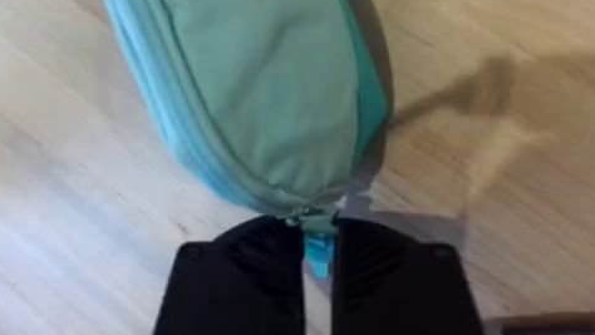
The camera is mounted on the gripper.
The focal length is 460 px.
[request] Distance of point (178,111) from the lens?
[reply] 161 mm
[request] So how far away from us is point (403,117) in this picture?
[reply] 203 mm
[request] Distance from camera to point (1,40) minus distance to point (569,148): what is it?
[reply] 119 mm
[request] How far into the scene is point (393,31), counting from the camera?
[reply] 200 mm
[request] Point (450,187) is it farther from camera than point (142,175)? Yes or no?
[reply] no
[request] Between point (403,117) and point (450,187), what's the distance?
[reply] 37 mm
